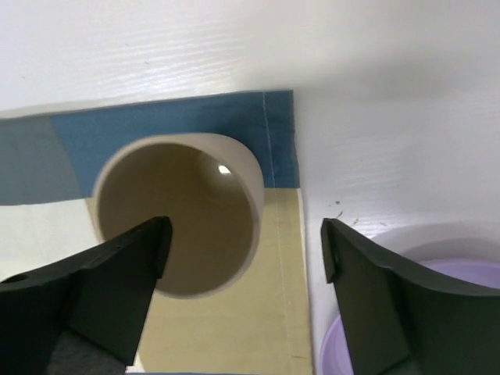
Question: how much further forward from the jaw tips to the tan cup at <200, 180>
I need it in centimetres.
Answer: 7.0 cm or so.

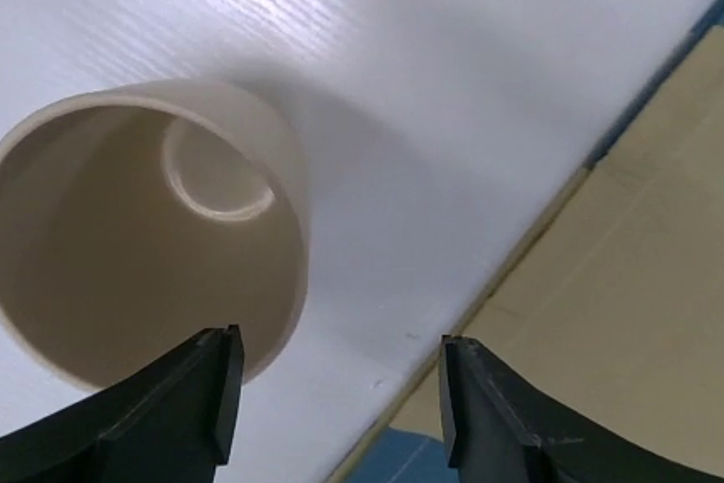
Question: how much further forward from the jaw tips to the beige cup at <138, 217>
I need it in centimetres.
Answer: 7.4 cm or so.

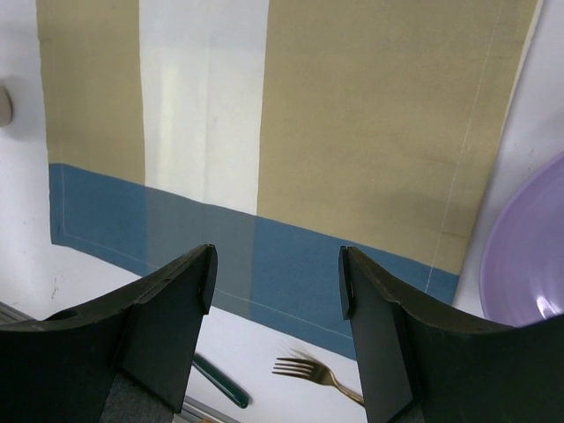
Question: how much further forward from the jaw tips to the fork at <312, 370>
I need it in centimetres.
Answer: 1.3 cm or so.

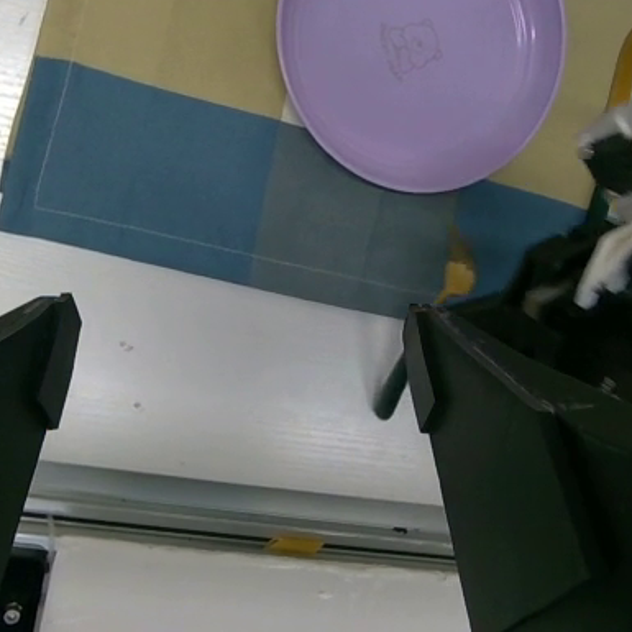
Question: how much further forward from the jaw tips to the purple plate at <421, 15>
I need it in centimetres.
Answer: 31.0 cm or so.

